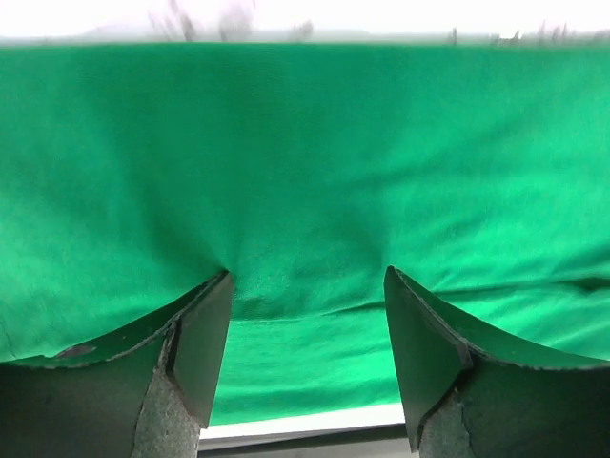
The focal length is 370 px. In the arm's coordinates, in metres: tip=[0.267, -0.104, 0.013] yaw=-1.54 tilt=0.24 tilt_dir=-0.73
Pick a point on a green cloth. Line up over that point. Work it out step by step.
Green cloth: pixel (301, 169)
Spot straight below the gripper: (303, 265)
Error right in the image ≈ 0.000 m
Error up in the image ≈ 0.046 m
Image right, in the arm's axes = (cos(yaw), sin(yaw)) = (cos(-1.54), sin(-1.54)) = (0.031, -1.000)
Image up, in the arm's axes = (-sin(yaw), cos(yaw)) = (1.000, 0.031)
Move = error right × image right + error up × image up = 0.000 × (0.031, -1.000) + 0.046 × (1.000, 0.031) = (0.046, 0.001) m
New position = tip + move = (0.267, -0.104) + (0.046, 0.001) = (0.313, -0.103) m
Distance to move = √(0.046² + 0.001²) = 0.046 m
Lined up before moving (within 0.02 m)? 0.046 ≥ 0.02, so no
